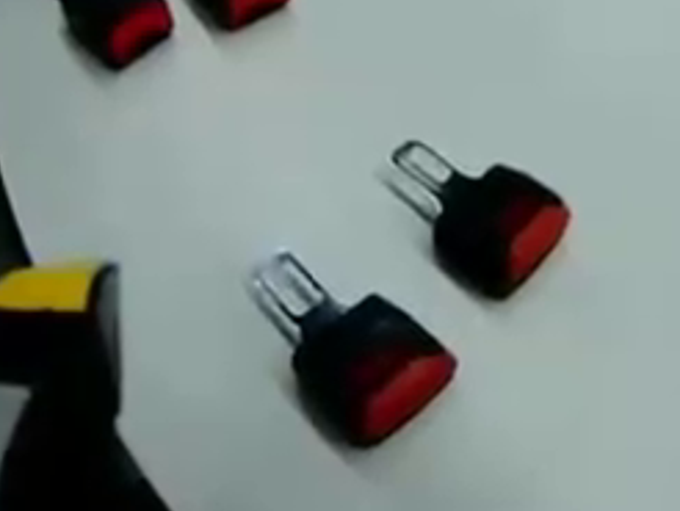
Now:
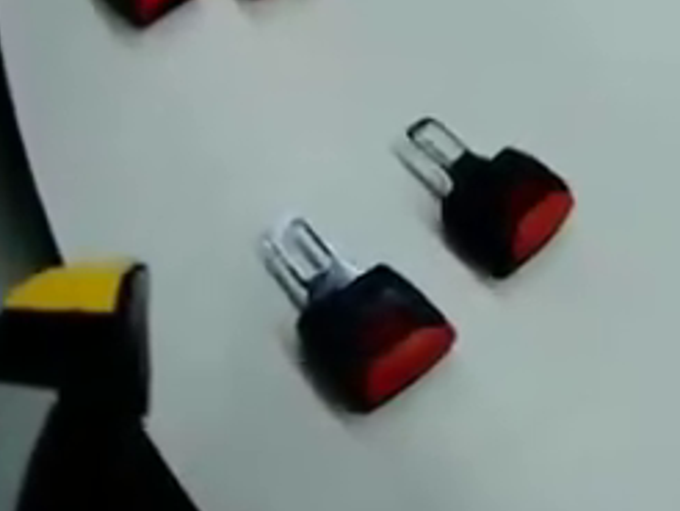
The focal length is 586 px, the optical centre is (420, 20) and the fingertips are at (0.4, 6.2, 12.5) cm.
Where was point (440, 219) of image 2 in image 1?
[432, 243]
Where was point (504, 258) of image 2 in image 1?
[501, 279]
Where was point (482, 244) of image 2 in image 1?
[477, 266]
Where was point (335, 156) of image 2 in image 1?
[319, 185]
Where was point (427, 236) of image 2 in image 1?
[419, 261]
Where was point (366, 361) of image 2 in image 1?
[364, 395]
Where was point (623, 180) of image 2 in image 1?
[620, 190]
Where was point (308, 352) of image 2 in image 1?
[305, 389]
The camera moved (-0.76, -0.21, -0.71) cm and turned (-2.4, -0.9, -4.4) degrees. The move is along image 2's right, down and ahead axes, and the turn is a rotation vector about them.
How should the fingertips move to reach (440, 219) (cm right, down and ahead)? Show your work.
In image 1: (432, 243)
Lens distortion: too large to triangulate
Depth by eye ≈ 26.8 cm
Right of the camera ≈ 1.0 cm
Down from the camera ≈ 9.5 cm
From the fingertips = (right, down, depth) - fingertips = (1.0, 9.5, 26.8) - (0.4, 6.2, 12.5) = (0.6, 3.3, 14.3) cm
Between the fingers? no
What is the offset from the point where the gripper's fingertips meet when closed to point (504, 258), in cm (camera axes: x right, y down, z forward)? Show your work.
In image 1: (501, 279)
Lens distortion: too large to triangulate
Depth by eye ≈ 23.7 cm
Right of the camera ≈ 3.6 cm
Down from the camera ≈ 10.3 cm
From the fingertips = (right, down, depth) - fingertips = (3.6, 10.3, 23.7) - (0.4, 6.2, 12.5) = (3.2, 4.1, 11.2) cm
Between the fingers? no
